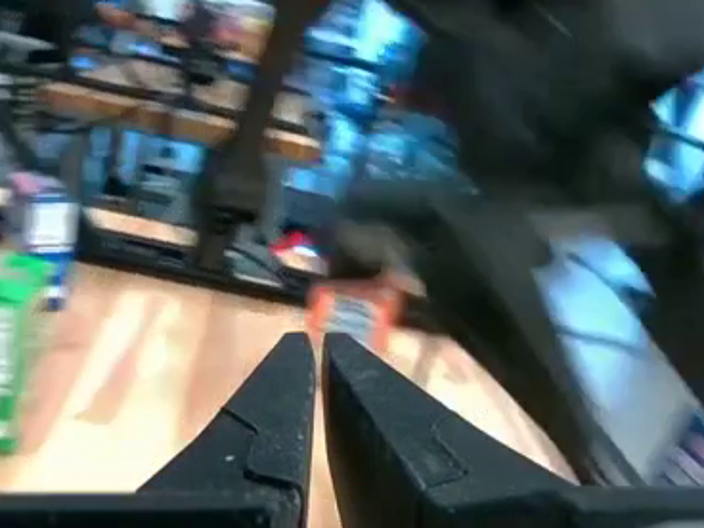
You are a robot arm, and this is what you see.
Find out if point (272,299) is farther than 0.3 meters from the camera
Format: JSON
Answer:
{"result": true}
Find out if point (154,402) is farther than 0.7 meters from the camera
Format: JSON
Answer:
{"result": false}
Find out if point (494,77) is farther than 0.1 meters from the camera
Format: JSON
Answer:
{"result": true}
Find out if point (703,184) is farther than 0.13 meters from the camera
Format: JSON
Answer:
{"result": true}
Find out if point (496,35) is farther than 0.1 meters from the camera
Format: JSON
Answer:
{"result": true}
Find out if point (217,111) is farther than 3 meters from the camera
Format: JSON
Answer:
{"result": false}
